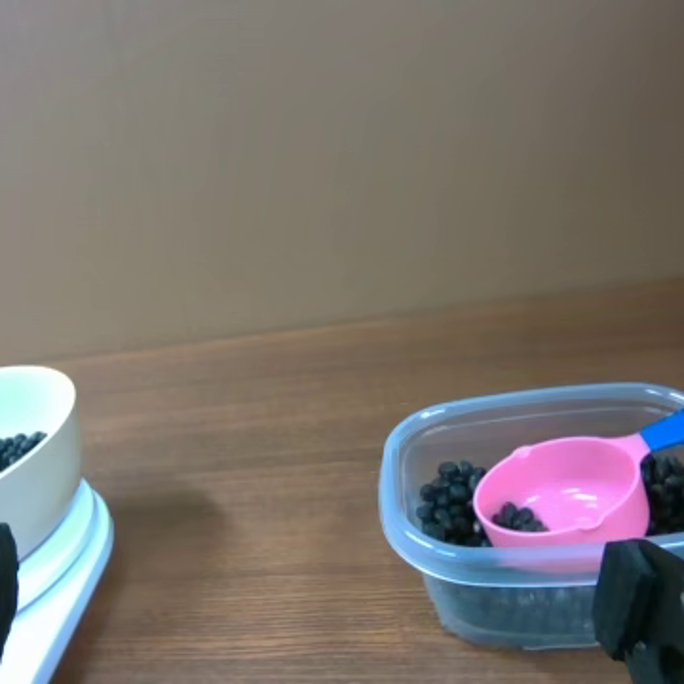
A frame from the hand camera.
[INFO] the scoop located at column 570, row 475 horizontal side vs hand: right
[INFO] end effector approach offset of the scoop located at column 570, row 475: 6 inches
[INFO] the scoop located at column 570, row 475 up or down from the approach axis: down
